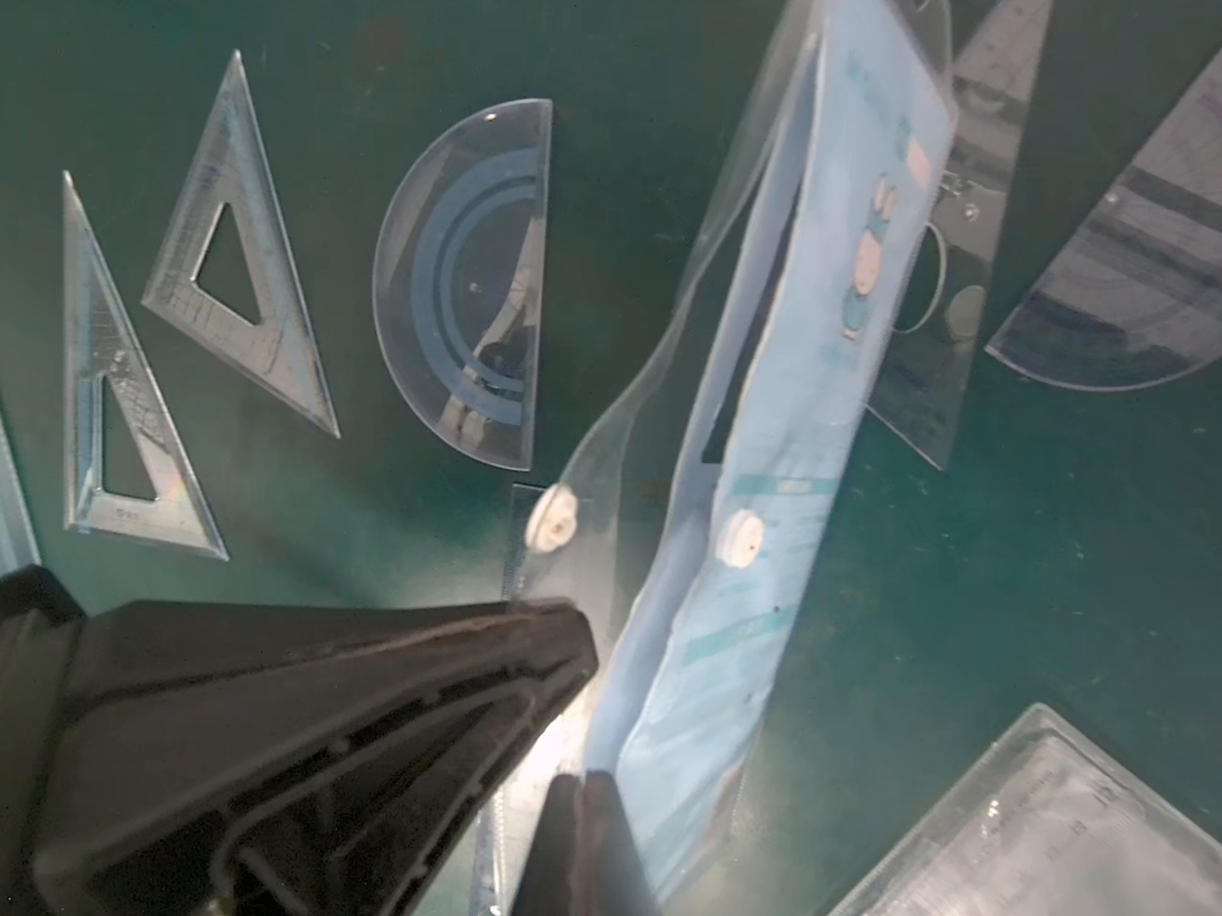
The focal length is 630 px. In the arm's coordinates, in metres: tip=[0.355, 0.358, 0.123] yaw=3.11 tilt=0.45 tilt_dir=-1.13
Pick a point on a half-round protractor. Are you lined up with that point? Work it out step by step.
Half-round protractor: at (462, 236)
Spot straight below the gripper: (649, 608)
Gap right in the picture ≈ -0.061 m
Gap up in the picture ≈ 0.109 m
Picture right, in the arm's axes = (cos(yaw), sin(yaw)) = (cos(3.11), sin(3.11)) = (-1.000, 0.032)
Picture up, in the arm's axes = (-sin(yaw), cos(yaw)) = (-0.032, -1.000)
Move = gap right × picture right + gap up × picture up = -0.061 × (-1.000, 0.032) + 0.109 × (-0.032, -1.000) = (0.058, -0.111) m
New position = tip + move = (0.355, 0.358) + (0.058, -0.111) = (0.413, 0.247) m
Length of the move = √(0.058² + (-0.111)²) = 0.125 m
Lined up (within 0.02 m)? 0.125 ≥ 0.02, so no
